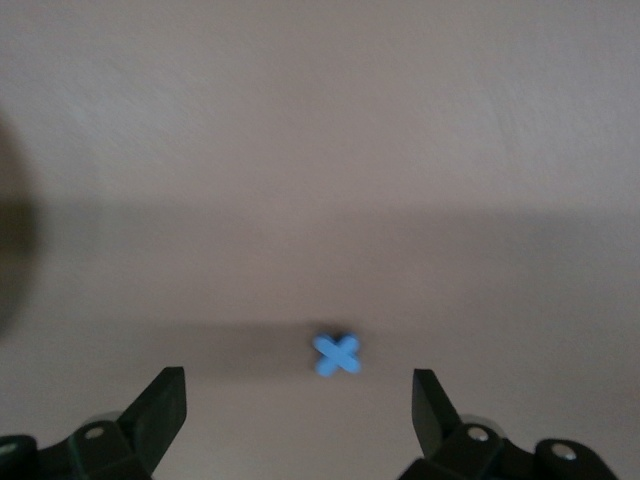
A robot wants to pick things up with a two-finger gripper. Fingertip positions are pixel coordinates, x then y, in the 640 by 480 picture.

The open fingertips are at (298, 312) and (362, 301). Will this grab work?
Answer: No

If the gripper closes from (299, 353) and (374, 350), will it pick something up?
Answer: Yes

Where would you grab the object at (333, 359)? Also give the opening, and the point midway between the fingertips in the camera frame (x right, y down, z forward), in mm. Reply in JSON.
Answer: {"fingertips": [[299, 353], [374, 349]], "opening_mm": 45, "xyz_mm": [8, 63, 229]}

